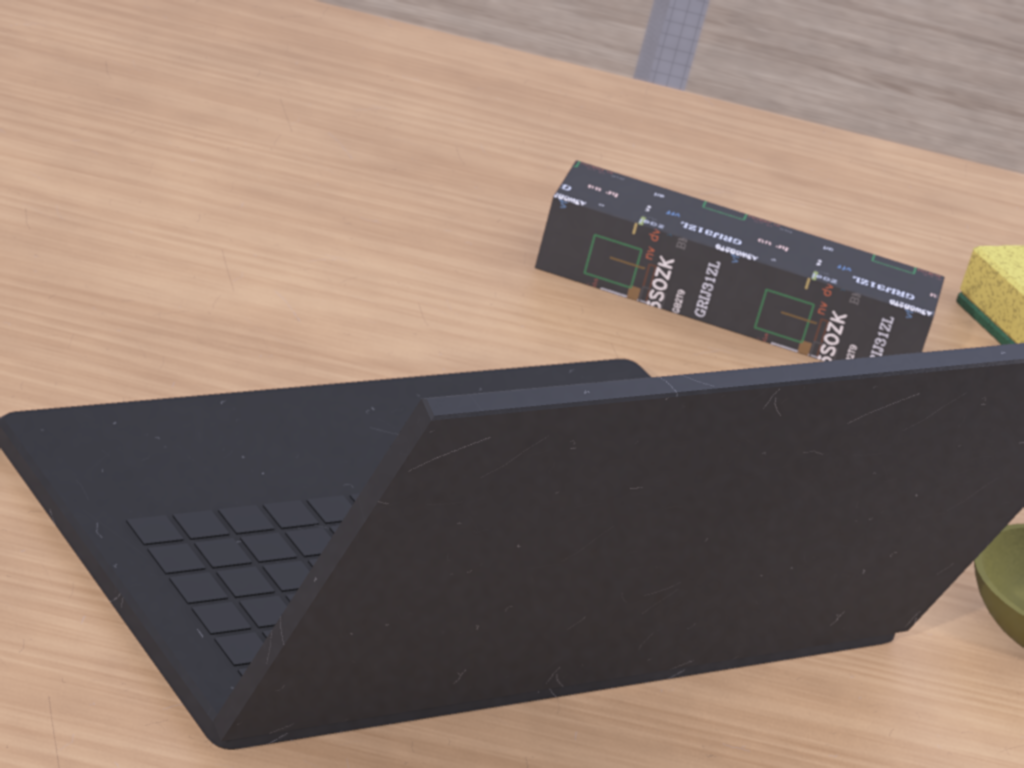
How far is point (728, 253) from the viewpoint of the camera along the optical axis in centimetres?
133.8

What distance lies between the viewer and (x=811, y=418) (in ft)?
3.107

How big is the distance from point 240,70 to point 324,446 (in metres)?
0.386

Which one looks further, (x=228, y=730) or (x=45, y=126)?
(x=45, y=126)

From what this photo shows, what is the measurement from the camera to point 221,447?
3.727ft

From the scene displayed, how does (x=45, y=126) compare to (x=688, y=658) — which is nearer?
(x=688, y=658)

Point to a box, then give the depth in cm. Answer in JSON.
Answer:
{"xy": [734, 269], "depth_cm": 134.0}

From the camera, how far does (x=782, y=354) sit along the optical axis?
4.417 feet

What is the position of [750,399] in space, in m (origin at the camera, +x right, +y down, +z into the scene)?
(0.075, 0.005, 0.918)

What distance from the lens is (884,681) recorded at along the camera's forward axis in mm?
1121

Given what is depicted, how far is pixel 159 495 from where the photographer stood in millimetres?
1095

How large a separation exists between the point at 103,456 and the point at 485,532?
0.781 feet

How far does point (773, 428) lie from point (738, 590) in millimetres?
117

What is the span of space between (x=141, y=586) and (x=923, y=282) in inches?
18.43

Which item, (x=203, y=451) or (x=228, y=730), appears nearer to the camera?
(x=228, y=730)

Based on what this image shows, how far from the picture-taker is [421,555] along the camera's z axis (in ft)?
3.019

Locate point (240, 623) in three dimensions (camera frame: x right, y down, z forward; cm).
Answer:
(-9.6, 8.5, 103.2)

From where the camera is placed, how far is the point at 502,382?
1.235 m
